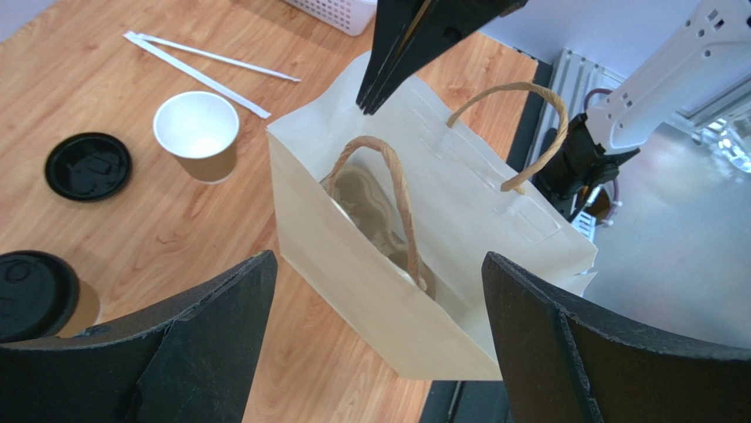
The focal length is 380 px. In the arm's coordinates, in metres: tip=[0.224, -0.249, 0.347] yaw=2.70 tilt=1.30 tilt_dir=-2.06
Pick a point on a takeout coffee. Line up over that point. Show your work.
Takeout coffee: pixel (31, 295)
Where the gripper would land: (328, 345)
Offset right in the image ≈ -0.260 m
Offset up in the image ≈ 0.022 m
Image right, in the arm's axes = (cos(yaw), sin(yaw)) = (cos(2.70), sin(2.70)) = (-0.904, 0.427)
Image up, in the arm's axes = (-sin(yaw), cos(yaw)) = (-0.427, -0.904)
Move = offset right × image right + offset up × image up = -0.260 × (-0.904, 0.427) + 0.022 × (-0.427, -0.904) = (0.226, -0.131) m
Target = tip + move = (0.224, -0.249) + (0.226, -0.131) = (0.450, -0.380) m
Length of the move = √(0.226² + (-0.131)²) = 0.261 m
Lined up already (within 0.02 m)? 0.261 ≥ 0.02, so no
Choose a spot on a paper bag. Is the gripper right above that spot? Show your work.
Paper bag: pixel (396, 291)
Where the gripper would land: (328, 345)
Offset right in the image ≈ 0.031 m
Offset up in the image ≈ 0.016 m
Image right, in the arm's axes = (cos(yaw), sin(yaw)) = (cos(2.70), sin(2.70)) = (-0.904, 0.427)
Image up, in the arm's axes = (-sin(yaw), cos(yaw)) = (-0.427, -0.904)
Move = offset right × image right + offset up × image up = 0.031 × (-0.904, 0.427) + 0.016 × (-0.427, -0.904) = (-0.035, -0.001) m
Target = tip + move = (0.224, -0.249) + (-0.035, -0.001) = (0.189, -0.250) m
Length of the move = √((-0.035)² + (-0.001)²) = 0.035 m
Lined up (within 0.02 m)? 0.035 ≥ 0.02, so no
